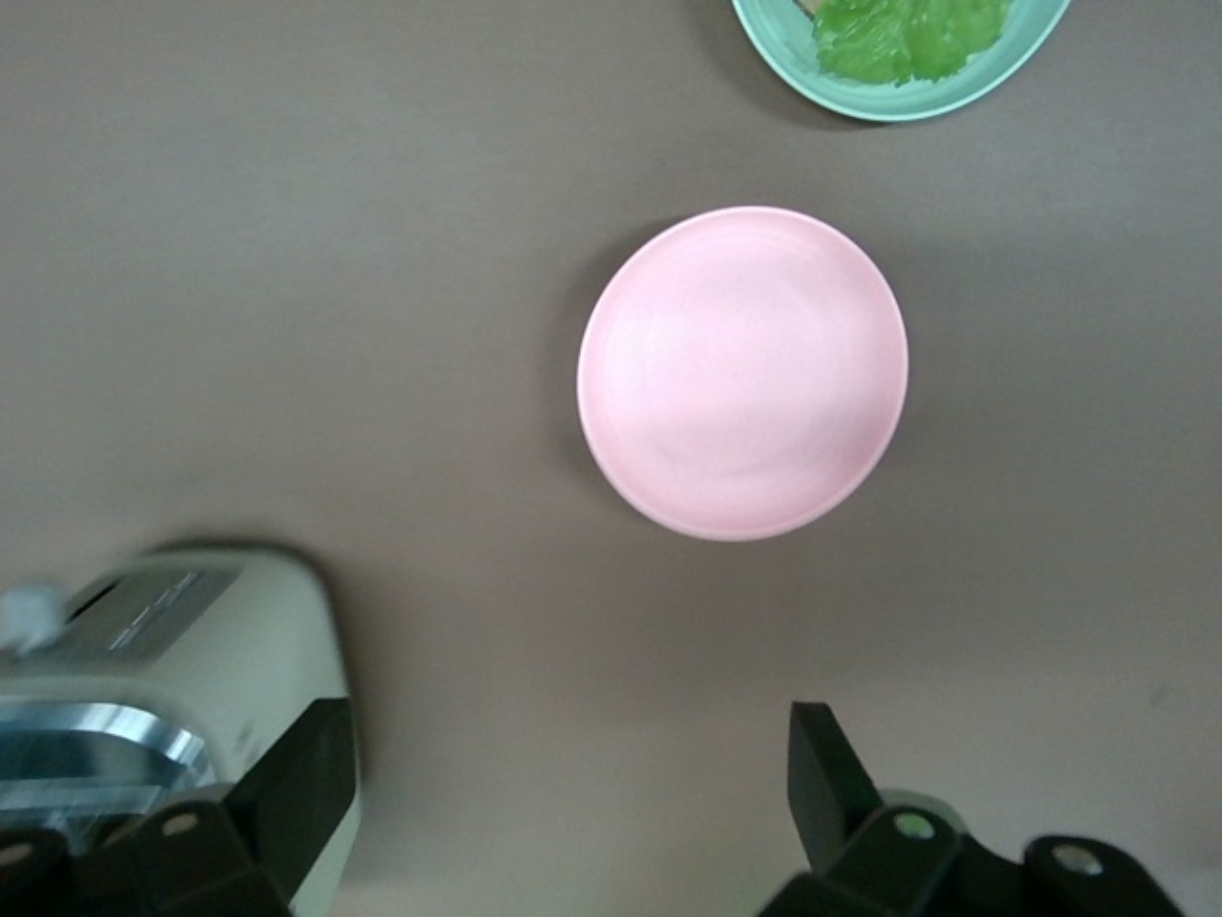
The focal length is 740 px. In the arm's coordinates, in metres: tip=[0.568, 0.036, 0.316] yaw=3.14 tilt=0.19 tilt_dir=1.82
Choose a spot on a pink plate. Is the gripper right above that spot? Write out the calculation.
Pink plate: at (745, 363)
Where the gripper would land: (576, 432)
Offset right in the picture ≈ 0.106 m
Offset up in the picture ≈ 0.041 m
Picture right, in the arm's axes = (cos(yaw), sin(yaw)) = (cos(3.14), sin(3.14)) = (-1.000, 0.002)
Picture up, in the arm's axes = (-sin(yaw), cos(yaw)) = (-0.002, -1.000)
Move = offset right * picture right + offset up * picture up = 0.106 * (-1.000, 0.002) + 0.041 * (-0.002, -1.000) = (-0.106, -0.041) m
Goal = tip + move = (0.568, 0.036) + (-0.106, -0.041) = (0.462, -0.005) m
Length of the move = sqrt((-0.106)^2 + (-0.041)^2) = 0.114 m
Lined up (within 0.02 m)? 0.114 >= 0.02, so no
